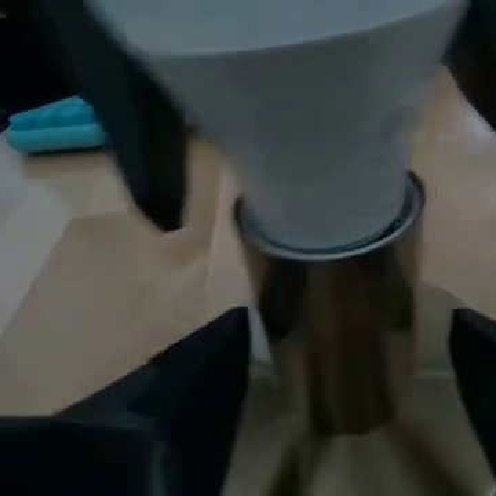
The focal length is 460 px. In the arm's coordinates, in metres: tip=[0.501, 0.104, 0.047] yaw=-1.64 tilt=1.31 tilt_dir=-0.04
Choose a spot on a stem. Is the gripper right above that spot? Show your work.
Stem: pixel (331, 317)
Where the gripper would land: (349, 328)
Gap right in the picture ≈ -0.004 m
Gap up in the picture ≈ -0.002 m
Picture right, in the arm's axes = (cos(yaw), sin(yaw)) = (cos(-1.64), sin(-1.64)) = (-0.069, -0.998)
Picture up, in the arm's axes = (-sin(yaw), cos(yaw)) = (0.998, -0.069)
Move = gap right × picture right + gap up × picture up = -0.004 × (-0.069, -0.998) + (-0.002) × (0.998, -0.069) = (-0.002, 0.004) m
Target = tip + move = (0.501, 0.104) + (-0.002, 0.004) = (0.499, 0.108) m
Distance to move = √((-0.002)² + 0.004²) = 0.004 m
Lined up (within 0.02 m)? 0.004 < 0.02, so yes
